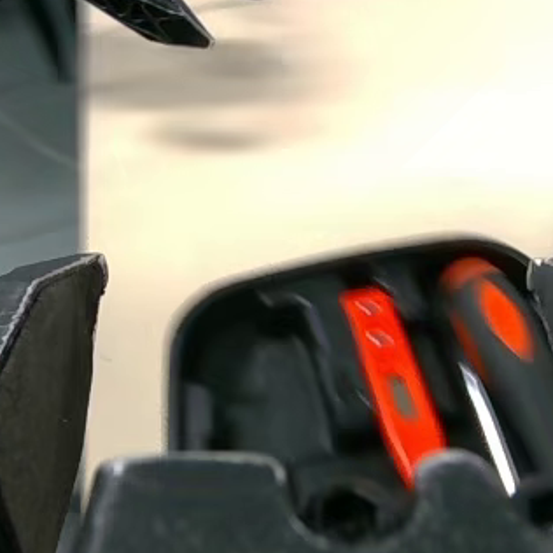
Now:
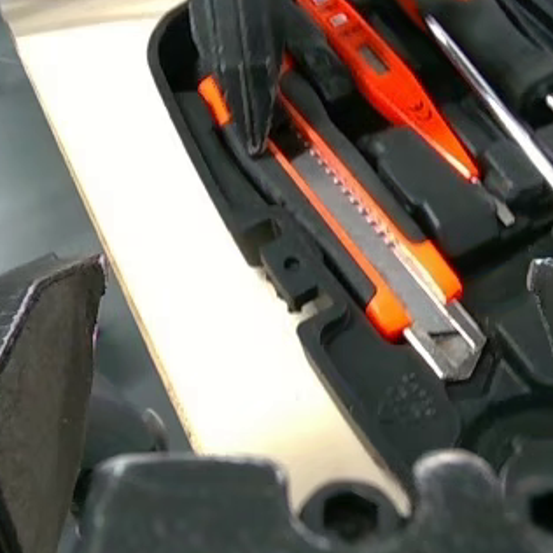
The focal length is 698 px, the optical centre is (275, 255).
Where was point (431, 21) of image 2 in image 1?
[477, 370]
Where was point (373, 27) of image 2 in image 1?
[415, 353]
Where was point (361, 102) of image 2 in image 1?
[379, 438]
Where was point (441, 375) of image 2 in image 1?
out of view
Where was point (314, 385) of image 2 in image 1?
out of view
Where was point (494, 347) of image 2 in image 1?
out of view
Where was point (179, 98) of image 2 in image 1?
[185, 387]
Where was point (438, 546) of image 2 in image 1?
on the gripper
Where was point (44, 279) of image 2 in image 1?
on the gripper
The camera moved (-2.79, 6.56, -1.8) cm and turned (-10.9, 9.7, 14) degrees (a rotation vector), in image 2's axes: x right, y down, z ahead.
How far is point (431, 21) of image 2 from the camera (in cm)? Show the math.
Same point in image 1: (477, 370)
Lens distortion: small
Corrected for the turn = (477, 370) rotated by (10.9, -9.7, -14) degrees = (358, 200)
Shift in y = 200 - 21 = 179 px
Pixels from centre = 200 - 255 = -55 px
Depth = (focal length · move down - pixels from centre · move ahead) / shift = (698 · 6.56 - (-55) · (-1.8)) / 179 = (4578.88 - 99) / 179 = 4479.88 / 179 = 25.0 cm
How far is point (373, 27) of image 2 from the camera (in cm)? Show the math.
Same point in image 1: (415, 353)
Lens distortion: small
Corrected for the turn = (415, 353) rotated by (10.9, -9.7, -14) degrees = (298, 198)
Shift in y = 198 - 27 = 171 px
Pixels from centre = 198 - 255 = -57 px
Depth = (focal length · move down - pixels from centre · move ahead) / shift = (698 · 6.56 - (-57) · (-1.8)) / 171 = (4578.88 - 102.6) / 171 = 4476.28 / 171 = 26.2 cm
